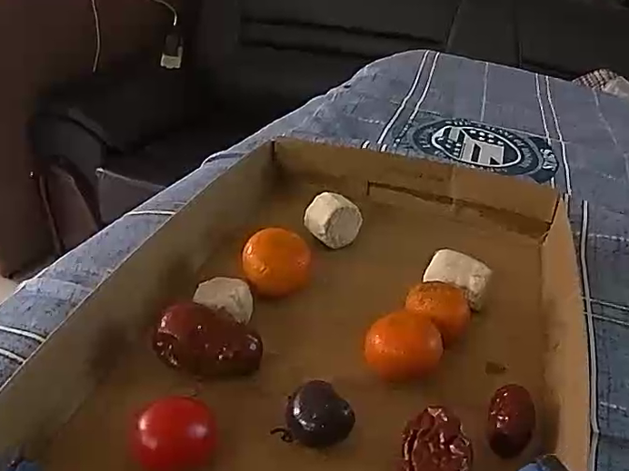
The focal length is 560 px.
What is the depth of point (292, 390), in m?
0.238
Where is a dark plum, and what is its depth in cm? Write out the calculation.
Location: (321, 411)
Endpoints: (286, 403), (352, 428)
Span in the image = √((352 - 286)² + (428 - 403)²) = 71 px
Physical span ≈ 2.7 cm
Depth = focal length × physical span / span in the image = 560 × 2.7 / 71 = 21.3 cm
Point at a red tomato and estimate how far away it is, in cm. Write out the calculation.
Location: (174, 434)
Endpoints: (130, 442), (217, 429)
Span in the image = √((217 - 130)² + (442 - 429)²) = 88 px
Physical span ≈ 3.2 cm
Depth = focal length × physical span / span in the image = 560 × 3.2 / 88 = 20.4 cm
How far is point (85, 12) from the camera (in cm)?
136.5
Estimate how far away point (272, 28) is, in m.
1.492
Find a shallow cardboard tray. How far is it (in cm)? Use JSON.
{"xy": [569, 320], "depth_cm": 23.8}
